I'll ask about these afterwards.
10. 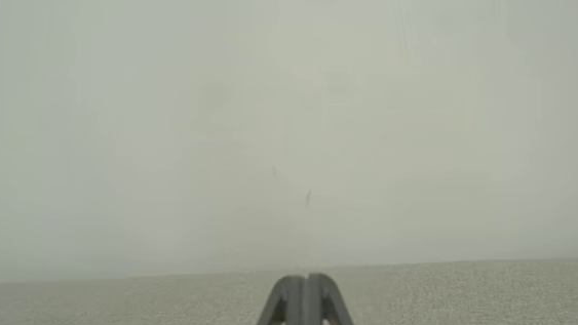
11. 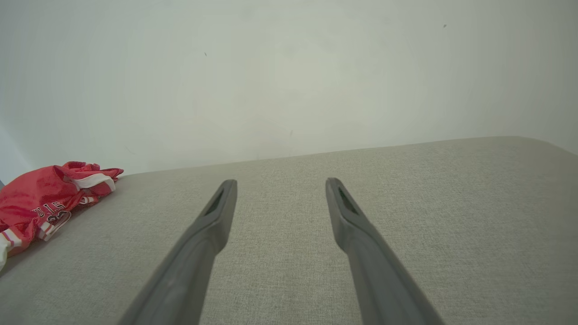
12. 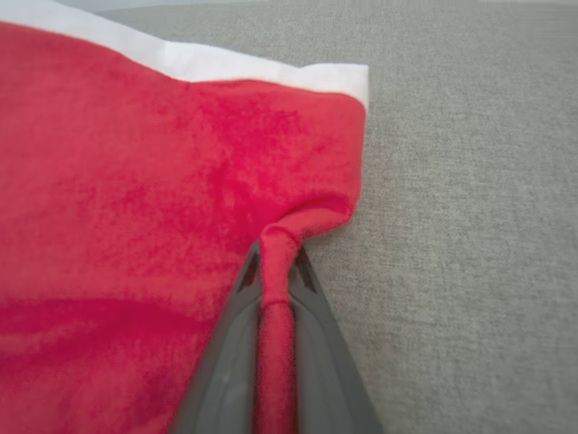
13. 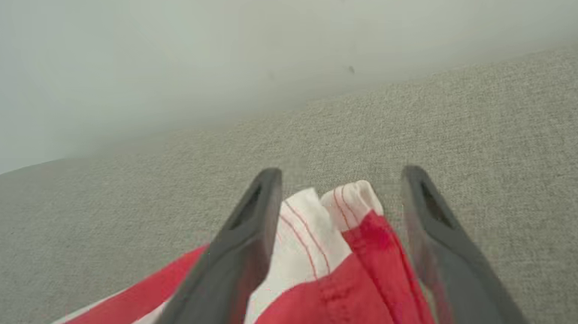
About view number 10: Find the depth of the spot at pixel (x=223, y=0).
554 millimeters
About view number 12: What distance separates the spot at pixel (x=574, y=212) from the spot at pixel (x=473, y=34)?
133 millimeters
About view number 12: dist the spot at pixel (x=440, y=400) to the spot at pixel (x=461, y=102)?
130 millimeters
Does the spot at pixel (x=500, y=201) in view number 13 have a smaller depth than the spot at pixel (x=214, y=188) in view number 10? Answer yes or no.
Yes
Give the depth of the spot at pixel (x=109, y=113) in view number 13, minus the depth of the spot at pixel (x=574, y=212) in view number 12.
474 millimeters
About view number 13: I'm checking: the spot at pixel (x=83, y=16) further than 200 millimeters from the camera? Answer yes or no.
Yes
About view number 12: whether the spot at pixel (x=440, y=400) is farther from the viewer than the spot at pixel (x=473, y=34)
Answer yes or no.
No
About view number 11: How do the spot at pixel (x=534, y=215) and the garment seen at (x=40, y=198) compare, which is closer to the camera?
The spot at pixel (x=534, y=215)
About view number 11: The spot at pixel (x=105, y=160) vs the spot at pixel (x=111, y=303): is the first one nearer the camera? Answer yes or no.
No
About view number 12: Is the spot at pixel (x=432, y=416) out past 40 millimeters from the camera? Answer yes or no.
Yes
